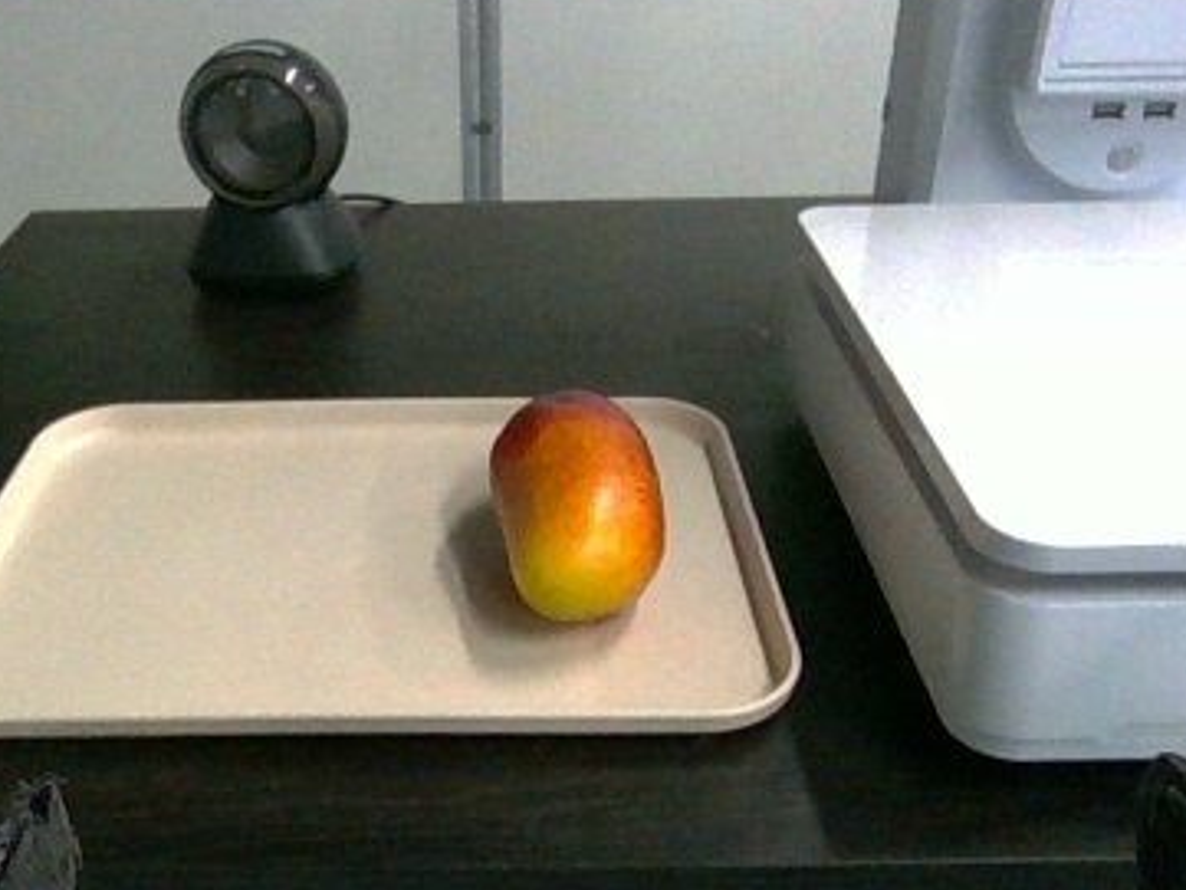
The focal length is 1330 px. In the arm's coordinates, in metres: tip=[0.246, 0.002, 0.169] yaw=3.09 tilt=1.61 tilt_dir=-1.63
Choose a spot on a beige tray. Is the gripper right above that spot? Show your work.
Beige tray: pixel (221, 579)
Where the gripper would land: below the picture
Offset right in the picture ≈ -0.105 m
Offset up in the picture ≈ 0.350 m
Picture right, in the arm's axes = (cos(yaw), sin(yaw)) = (cos(3.09), sin(3.09)) = (-0.999, 0.052)
Picture up, in the arm's axes = (-sin(yaw), cos(yaw)) = (-0.052, -0.999)
Move = offset right × picture right + offset up × picture up = -0.105 × (-0.999, 0.052) + 0.350 × (-0.052, -0.999) = (0.087, -0.355) m
New position = tip + move = (0.246, 0.002) + (0.087, -0.355) = (0.333, -0.353) m
Length of the move = √(0.087² + (-0.355)²) = 0.366 m
Lined up (within 0.02 m)? 0.366 ≥ 0.02, so no
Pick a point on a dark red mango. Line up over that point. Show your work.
Dark red mango: pixel (579, 510)
Where the gripper would land: below the picture
Offset right in the picture ≈ 0.026 m
Offset up in the picture ≈ 0.313 m
Picture right, in the arm's axes = (cos(yaw), sin(yaw)) = (cos(3.09), sin(3.09)) = (-0.999, 0.052)
Picture up, in the arm's axes = (-sin(yaw), cos(yaw)) = (-0.052, -0.999)
Move = offset right × picture right + offset up × picture up = 0.026 × (-0.999, 0.052) + 0.313 × (-0.052, -0.999) = (-0.042, -0.311) m
New position = tip + move = (0.246, 0.002) + (-0.042, -0.311) = (0.204, -0.309) m
Length of the move = √((-0.042)² + (-0.311)²) = 0.314 m
Lined up already (within 0.02 m)? 0.314 ≥ 0.02, so no
